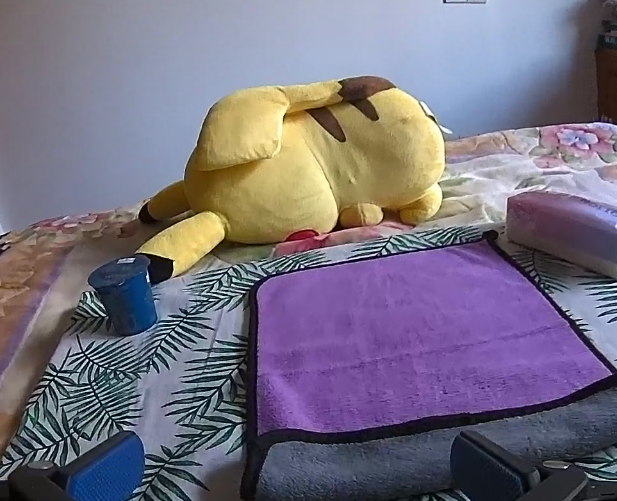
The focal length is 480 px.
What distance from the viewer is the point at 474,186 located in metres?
0.806

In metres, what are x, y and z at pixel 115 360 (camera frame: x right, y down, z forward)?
(-0.194, 0.106, 0.443)

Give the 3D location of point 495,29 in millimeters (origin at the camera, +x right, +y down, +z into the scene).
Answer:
(705, -870, 1595)

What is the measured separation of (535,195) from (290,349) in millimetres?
350

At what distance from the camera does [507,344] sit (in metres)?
0.373

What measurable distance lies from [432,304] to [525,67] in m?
1.623

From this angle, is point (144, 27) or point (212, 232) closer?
point (212, 232)

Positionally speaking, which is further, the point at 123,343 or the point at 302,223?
the point at 302,223

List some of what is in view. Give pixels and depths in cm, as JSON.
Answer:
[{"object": "folded purple-and-grey microfibre towel", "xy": [412, 330], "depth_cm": 41.4}]

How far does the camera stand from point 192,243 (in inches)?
24.49

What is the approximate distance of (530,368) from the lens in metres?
0.343

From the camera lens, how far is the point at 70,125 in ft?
5.257

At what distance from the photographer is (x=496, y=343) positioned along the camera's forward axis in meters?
0.378

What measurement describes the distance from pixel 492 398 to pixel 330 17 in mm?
1550

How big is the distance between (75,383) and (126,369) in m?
0.055

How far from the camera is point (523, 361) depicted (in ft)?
1.150

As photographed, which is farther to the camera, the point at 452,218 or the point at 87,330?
the point at 452,218

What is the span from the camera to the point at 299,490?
25.5cm
